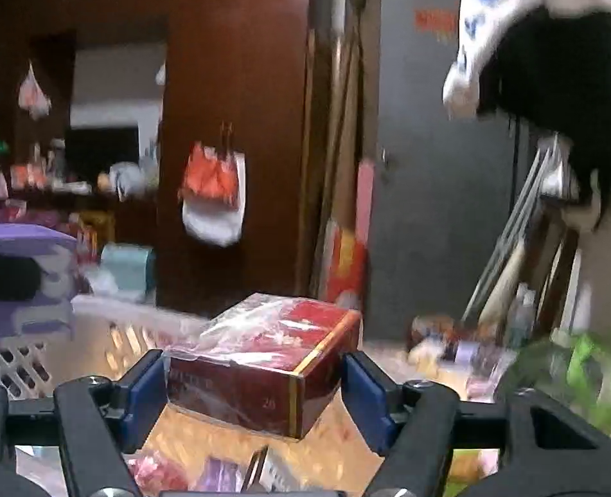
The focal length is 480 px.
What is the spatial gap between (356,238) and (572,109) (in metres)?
1.69

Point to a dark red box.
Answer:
(261,364)

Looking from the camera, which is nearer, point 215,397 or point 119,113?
point 215,397

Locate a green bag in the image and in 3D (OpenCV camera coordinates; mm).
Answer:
(576, 383), at (368, 179, 552)

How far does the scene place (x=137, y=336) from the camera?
342 mm

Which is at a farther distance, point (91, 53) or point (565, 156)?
point (91, 53)

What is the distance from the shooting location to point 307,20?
222.1 centimetres

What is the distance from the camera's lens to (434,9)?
2362 millimetres

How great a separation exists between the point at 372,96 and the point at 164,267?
1506 mm

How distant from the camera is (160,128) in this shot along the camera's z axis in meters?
2.51

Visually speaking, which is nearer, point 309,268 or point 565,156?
point 565,156

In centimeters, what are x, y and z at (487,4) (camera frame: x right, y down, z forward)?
(42.3, -54.3, 93.0)

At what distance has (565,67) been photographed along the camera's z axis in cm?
97.1

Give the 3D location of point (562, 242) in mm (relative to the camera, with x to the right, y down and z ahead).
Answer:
(788, -18, 1316)

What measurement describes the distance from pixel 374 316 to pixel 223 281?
2.842ft

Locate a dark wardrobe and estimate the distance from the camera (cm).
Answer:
(235, 106), 236.9 cm

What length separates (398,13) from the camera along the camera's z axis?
2.41 metres

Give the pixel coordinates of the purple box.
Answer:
[55,289]

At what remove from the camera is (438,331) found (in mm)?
1593

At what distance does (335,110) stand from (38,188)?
6.250 feet

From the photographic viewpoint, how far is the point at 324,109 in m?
2.54
